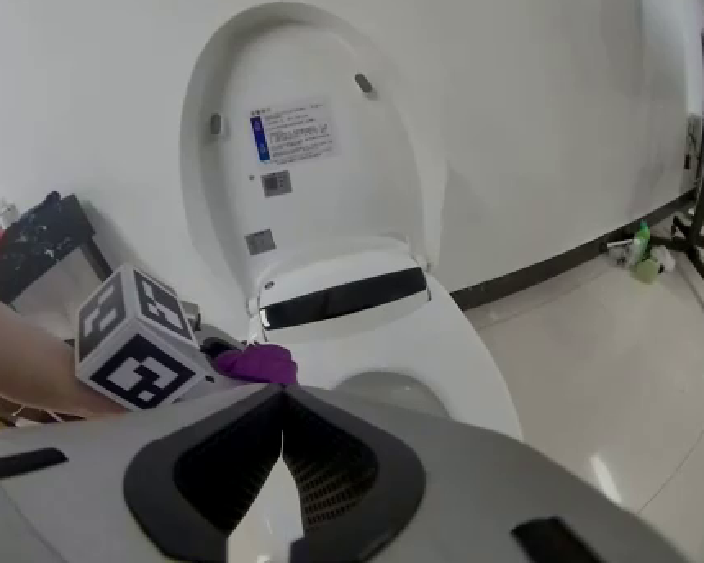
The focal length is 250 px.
**Question:** Say the depth of the surface at <331, 172>. Answer in inches. Tell me briefly.
**Answer:** About 16.5 in.

**Question:** what is distance of the cloth seen at <256, 365> to the camera
Answer in inches. Tell me briefly.
**Answer:** Maybe 8.9 in.

**Question:** is the surface at <241, 303> behind the surface at <202, 81> depth-wise
Yes or no?
**Answer:** Yes.

**Question:** What's the length of the vector from the raised lid seen at <310, 144> to the cloth seen at <256, 365> (inches)? Answer in a sentence.
**Answer:** They're about 14.3 in apart.

**Question:** How far is the raised lid seen at <310, 144> from where the picture was taken (inches)? Tell me briefly.
**Answer:** Roughly 15.3 in.

**Question:** From the surface at <202, 81>, how far is the surface at <495, 279> (inches)? Tell me briefly.
**Answer:** Looks like 40.4 in.

**Question:** Which is the closer of the two, the surface at <495, 279> or the surface at <395, 33>? Answer in a sentence.
**Answer:** I'd say the surface at <395, 33>.

